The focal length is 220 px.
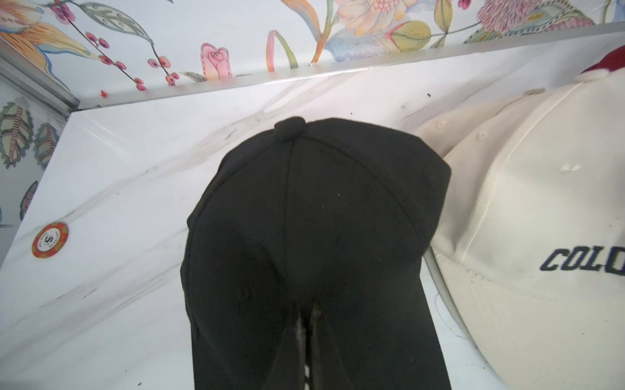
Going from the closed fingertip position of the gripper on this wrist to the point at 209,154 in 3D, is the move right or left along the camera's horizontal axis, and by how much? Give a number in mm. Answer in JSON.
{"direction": "left", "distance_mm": 132}

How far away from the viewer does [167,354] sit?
0.670 ft

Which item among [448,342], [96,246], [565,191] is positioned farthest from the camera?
[96,246]

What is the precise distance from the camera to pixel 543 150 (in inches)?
5.46

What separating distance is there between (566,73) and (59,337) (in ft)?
2.143

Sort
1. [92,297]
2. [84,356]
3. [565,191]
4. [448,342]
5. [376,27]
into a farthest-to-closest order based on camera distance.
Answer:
[376,27], [92,297], [84,356], [448,342], [565,191]

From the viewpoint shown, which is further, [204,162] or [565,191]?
[204,162]

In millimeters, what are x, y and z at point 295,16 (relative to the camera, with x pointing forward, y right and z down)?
(304, -20, -226)

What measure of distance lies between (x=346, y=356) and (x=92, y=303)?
0.284m

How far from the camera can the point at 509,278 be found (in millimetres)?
164

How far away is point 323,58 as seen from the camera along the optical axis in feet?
1.169

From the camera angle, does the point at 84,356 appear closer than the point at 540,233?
No

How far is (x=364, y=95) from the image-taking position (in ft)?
0.990

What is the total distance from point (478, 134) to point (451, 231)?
0.248 feet

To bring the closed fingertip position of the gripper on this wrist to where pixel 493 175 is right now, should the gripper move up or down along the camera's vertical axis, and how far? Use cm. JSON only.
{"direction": "up", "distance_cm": 5.9}

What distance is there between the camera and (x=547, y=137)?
0.138m

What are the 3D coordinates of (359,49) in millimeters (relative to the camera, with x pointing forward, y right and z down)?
(350, 79, -210)

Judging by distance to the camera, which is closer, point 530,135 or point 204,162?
point 530,135

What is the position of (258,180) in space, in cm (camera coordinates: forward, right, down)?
(9.8, -2.3, -0.4)

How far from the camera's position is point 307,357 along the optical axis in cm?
7.2

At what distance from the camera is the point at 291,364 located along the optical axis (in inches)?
2.45

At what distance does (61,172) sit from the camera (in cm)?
30.0

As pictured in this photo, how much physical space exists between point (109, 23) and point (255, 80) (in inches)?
7.73

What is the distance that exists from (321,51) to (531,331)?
38.3 centimetres

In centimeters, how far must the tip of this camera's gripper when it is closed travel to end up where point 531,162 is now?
16.5

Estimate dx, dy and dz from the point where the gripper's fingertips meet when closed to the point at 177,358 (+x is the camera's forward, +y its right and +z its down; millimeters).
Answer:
(107, -122, 96)

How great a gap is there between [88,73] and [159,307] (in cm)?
37.0
